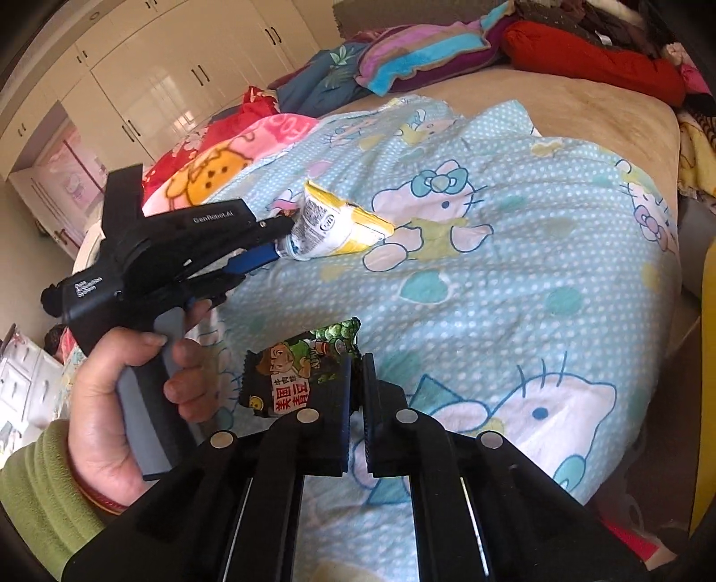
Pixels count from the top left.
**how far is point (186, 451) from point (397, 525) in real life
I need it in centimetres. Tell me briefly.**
Looks like 10.5 cm.

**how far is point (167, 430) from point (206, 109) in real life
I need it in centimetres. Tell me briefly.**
Looks like 279.1 cm.

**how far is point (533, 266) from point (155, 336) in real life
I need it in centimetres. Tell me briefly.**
Looks like 21.0 cm.

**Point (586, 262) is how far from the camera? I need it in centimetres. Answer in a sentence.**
I'd say 11.3 cm.

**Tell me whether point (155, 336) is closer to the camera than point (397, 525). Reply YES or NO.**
NO.

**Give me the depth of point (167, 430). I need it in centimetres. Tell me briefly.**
Maybe 10.2 cm.

